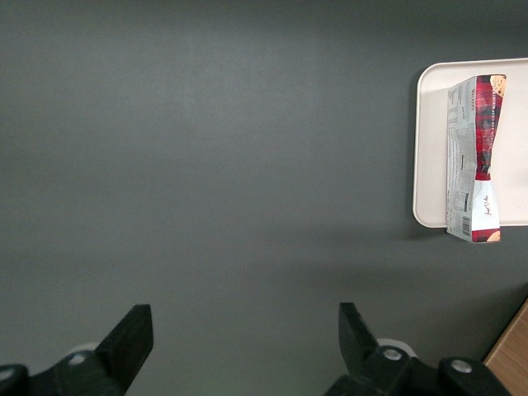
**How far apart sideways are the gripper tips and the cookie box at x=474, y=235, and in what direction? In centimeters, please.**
32.3 centimeters to the right

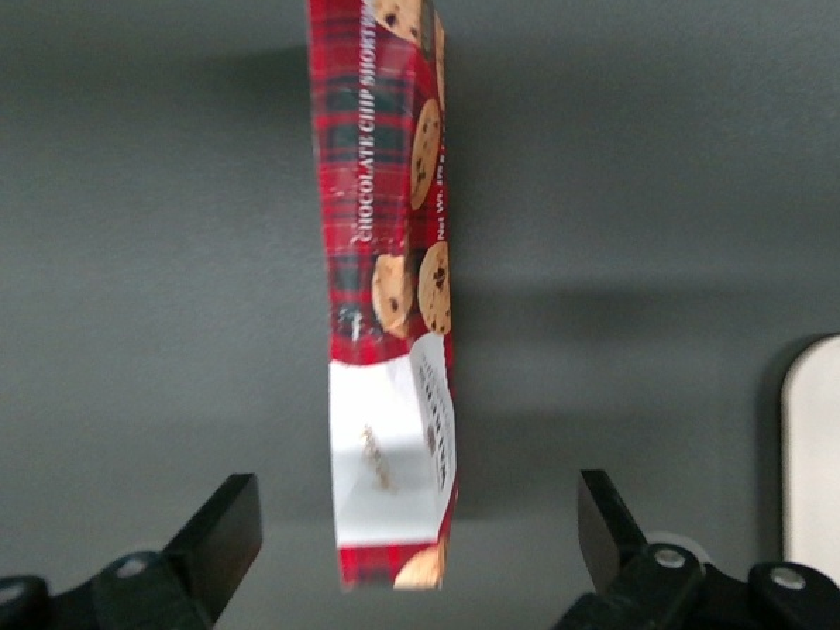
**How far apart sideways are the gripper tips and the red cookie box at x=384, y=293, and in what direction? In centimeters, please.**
1.3 centimeters to the left

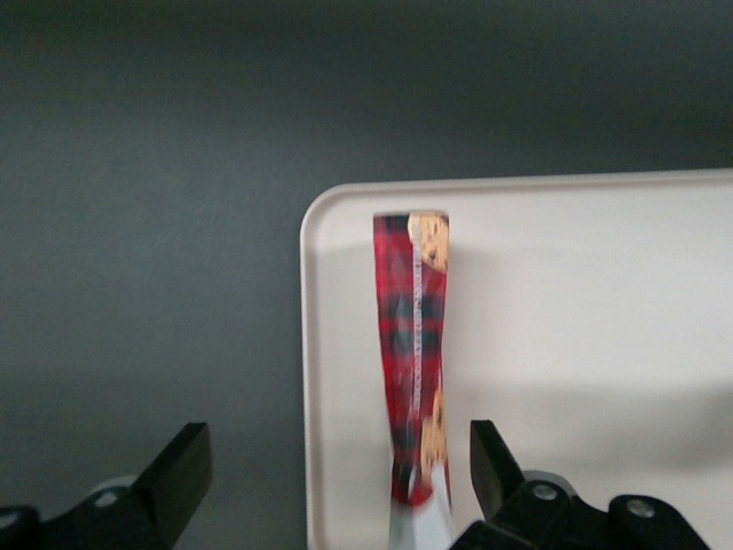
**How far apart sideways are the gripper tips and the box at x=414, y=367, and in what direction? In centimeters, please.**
3.4 centimeters to the right

